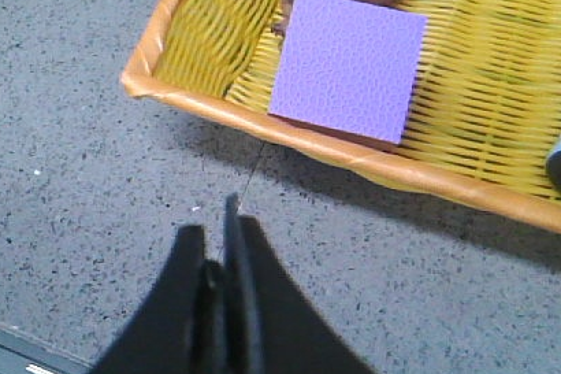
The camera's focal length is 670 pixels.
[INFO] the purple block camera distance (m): 0.303
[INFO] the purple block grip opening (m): 0.059
